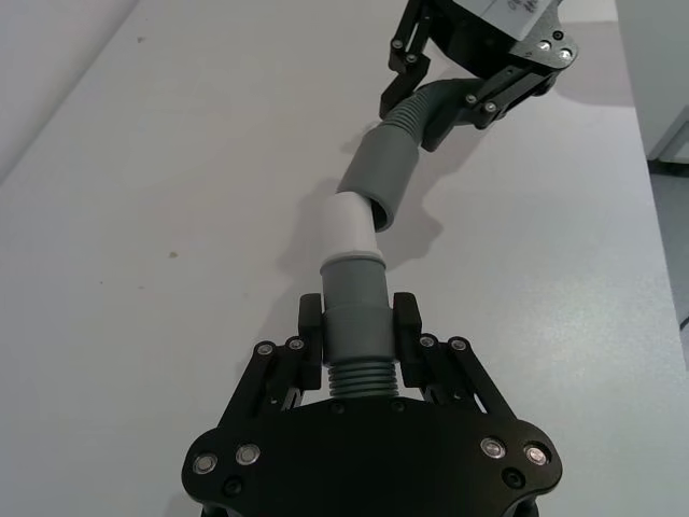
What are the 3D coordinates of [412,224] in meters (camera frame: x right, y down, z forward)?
(0.047, -0.024, 0.289)

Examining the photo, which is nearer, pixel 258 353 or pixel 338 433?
pixel 338 433

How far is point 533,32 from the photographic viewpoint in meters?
0.186

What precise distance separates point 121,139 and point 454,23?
267mm

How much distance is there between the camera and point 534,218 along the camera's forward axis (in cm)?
28.4

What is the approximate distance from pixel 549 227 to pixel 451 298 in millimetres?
85

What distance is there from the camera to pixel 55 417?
0.761 ft

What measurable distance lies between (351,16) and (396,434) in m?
0.423

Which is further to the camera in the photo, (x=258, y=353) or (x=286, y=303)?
(x=286, y=303)

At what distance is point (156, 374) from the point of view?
0.782 ft

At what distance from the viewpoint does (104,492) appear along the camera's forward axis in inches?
8.37

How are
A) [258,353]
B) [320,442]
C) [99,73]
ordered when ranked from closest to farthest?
[320,442], [258,353], [99,73]

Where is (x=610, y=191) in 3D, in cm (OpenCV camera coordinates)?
(18.4, -4.8, 28.9)

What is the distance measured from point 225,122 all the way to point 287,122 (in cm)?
5.2

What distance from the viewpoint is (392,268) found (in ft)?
0.897

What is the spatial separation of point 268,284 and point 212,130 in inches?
6.23

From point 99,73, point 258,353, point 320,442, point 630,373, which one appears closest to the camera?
point 320,442

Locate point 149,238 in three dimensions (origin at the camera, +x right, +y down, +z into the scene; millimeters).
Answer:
(-129, -14, 280)

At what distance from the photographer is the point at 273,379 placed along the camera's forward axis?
0.434ft

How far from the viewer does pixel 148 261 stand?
0.272 m

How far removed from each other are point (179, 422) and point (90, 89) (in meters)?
0.304

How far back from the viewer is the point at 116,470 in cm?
21.7

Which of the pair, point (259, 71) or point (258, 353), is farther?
point (259, 71)
